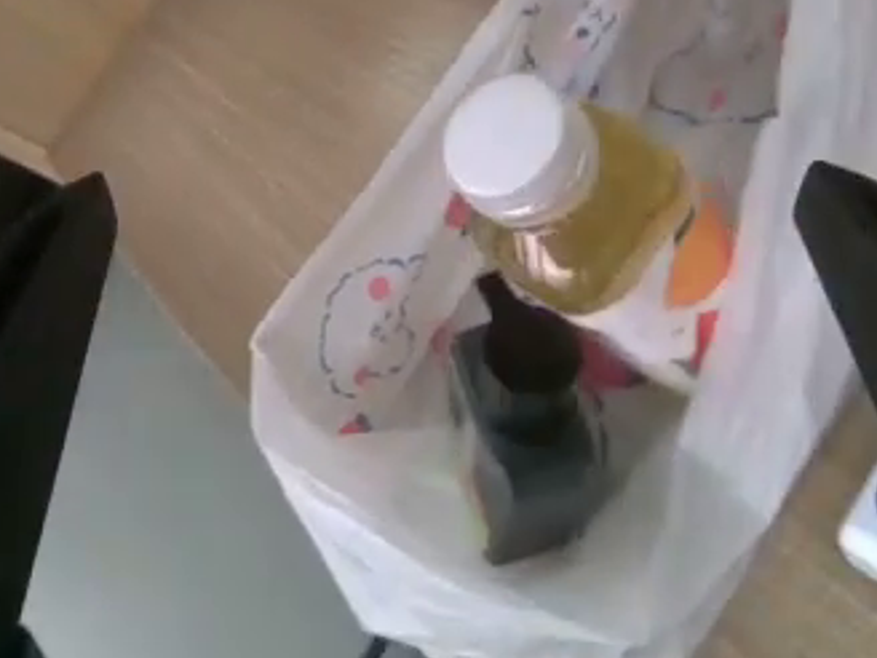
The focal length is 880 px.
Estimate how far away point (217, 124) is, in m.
0.59
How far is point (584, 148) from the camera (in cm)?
24.6
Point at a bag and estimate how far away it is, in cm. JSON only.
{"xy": [846, 68], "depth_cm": 28.7}
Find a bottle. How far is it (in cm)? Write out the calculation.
Pixel: (594, 231)
Edges: (537, 301), (648, 137)
Size in the image = √((648 − 537)² + (301 − 137)²) = 198 px
Real size ≈ 6.1 cm
Distance from the camera = focal length × real size ÷ size in the image = 880 × 6.1 ÷ 198 = 27.1 cm
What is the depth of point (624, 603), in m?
0.32
